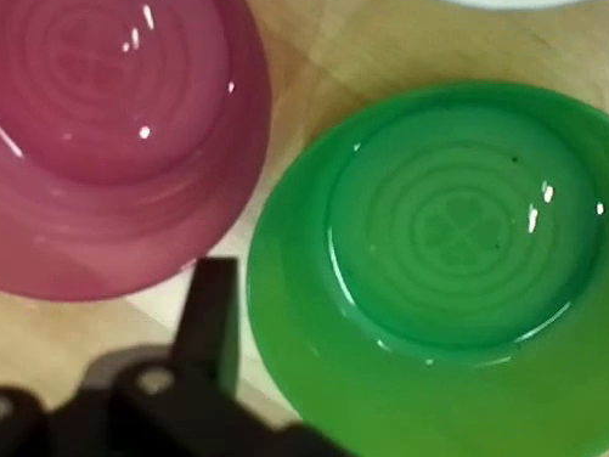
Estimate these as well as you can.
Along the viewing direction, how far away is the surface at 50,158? approximately 280mm
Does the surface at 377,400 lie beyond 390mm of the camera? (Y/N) N
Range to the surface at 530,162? approximately 261mm
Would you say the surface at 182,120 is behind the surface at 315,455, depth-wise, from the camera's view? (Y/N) Y
